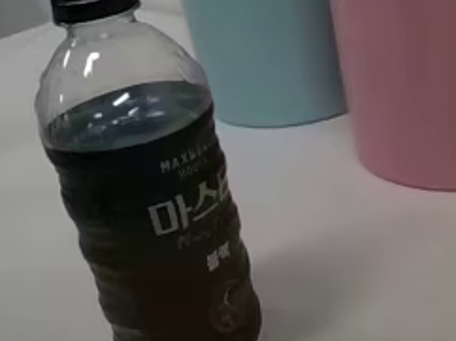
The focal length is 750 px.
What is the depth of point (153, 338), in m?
0.312
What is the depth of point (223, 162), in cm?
30.3
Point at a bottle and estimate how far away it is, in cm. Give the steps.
Location: (157, 176)
Edges: (62, 185), (219, 146)
Span in pixels = sqrt((219 - 62)**2 + (185 - 146)**2) = 162 px
Actual span ~ 6.2 cm
Depth = focal length * actual span / span in pixels = 750 * 6.2 / 162 = 28.7 cm
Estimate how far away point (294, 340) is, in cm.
34.7
